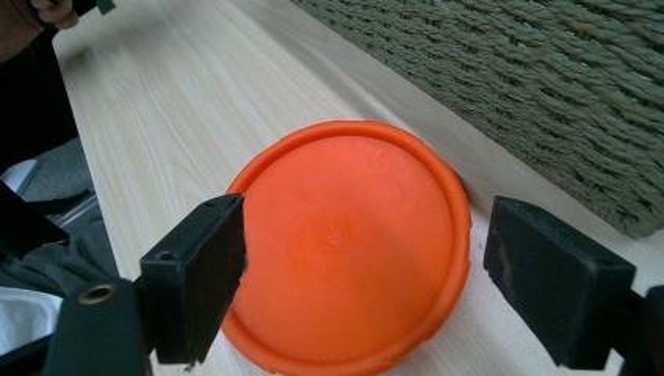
**Which of the point at column 234, row 132 and the plate seen at column 351, row 238 is at the front, depth-wise? Use a full sentence.**
In the depth comparison of the point at column 234, row 132 and the plate seen at column 351, row 238, the closer one is the plate seen at column 351, row 238.

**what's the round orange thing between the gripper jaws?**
It looks like an orange plate or lid with a raised rim.

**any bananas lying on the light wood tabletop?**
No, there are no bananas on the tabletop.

**the depth at the point at column 345, row 249? Use a full sentence.**
The camera sees the point at column 345, row 249 at a depth of 0.192 m.

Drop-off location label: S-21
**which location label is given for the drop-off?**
The drop-off location label is S-21.

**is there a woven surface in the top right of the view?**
Yes, a grey-green woven surface fills the top right.

**What's the depth to the point at column 201, row 348? Use a full sentence.**
The point at column 201, row 348 appears at a camera distance of 0.070 m.

